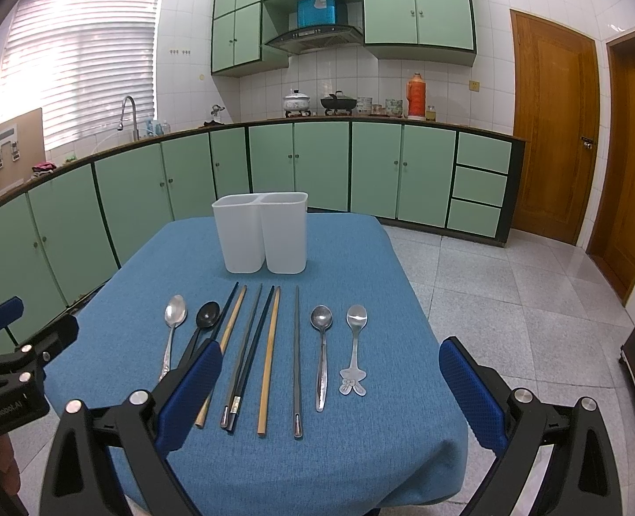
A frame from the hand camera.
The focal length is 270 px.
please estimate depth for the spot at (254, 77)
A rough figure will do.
Roughly 2.40 m
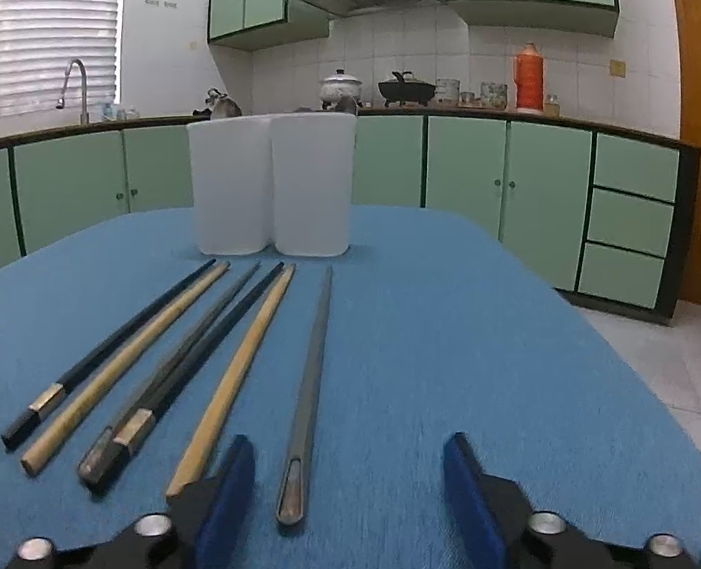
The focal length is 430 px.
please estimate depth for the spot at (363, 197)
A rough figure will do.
Roughly 2.06 m
